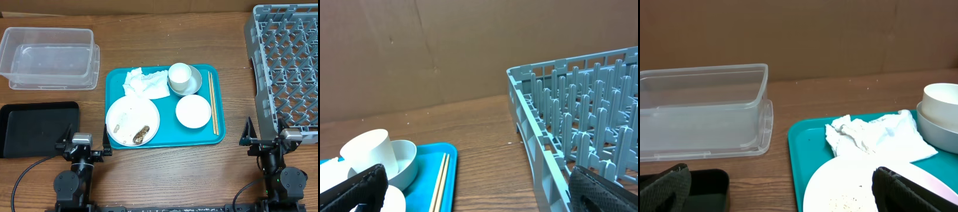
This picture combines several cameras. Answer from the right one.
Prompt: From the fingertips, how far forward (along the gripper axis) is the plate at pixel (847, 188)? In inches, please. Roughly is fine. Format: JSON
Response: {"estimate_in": 4}

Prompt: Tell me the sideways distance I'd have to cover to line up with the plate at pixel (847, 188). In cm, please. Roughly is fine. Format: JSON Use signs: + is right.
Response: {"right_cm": 9}

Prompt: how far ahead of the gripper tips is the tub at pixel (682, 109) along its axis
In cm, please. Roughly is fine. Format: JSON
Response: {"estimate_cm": 19}

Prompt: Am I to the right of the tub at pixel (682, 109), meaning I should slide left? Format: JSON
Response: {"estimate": true}

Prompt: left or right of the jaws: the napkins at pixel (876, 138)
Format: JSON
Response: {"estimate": "right"}

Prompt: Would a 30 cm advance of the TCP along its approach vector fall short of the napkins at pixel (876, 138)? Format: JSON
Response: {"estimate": false}

